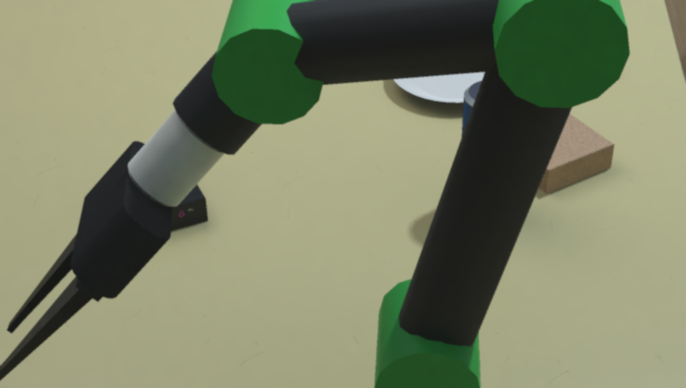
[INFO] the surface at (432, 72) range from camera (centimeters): 66.8
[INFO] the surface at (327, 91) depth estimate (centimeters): 135.6
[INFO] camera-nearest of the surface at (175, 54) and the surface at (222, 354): surface at (222, 354)
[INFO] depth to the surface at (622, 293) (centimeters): 106.5
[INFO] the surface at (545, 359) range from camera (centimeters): 99.9
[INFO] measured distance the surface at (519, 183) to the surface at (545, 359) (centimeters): 36.9
